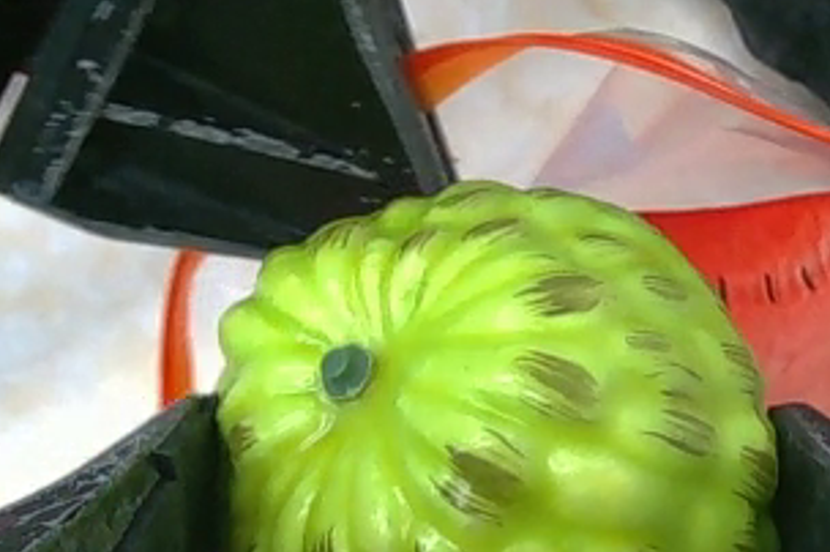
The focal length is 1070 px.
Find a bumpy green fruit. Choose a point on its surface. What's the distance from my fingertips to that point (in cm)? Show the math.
Where the fingertips would meet: at (508, 422), depth ≈ 14.9 cm
Bumpy green fruit: at (495, 424), depth ≈ 11.5 cm
Ahead = object depth - fingertip depth = 11.5 - 14.9 = -3.4 cm
Right of the fingertips ≈ -0.1 cm
Down from the fingertips ≈ -0.4 cm
Distance = √(ahead² + right² + down²) = √((-3.4)² + (-0.1)² + (-0.4)²) = 3.4 cm
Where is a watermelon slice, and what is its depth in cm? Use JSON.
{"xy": [812, 269], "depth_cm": 29.9}
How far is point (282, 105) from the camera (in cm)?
17.1
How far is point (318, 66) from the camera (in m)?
0.166
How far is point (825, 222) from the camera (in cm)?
30.5
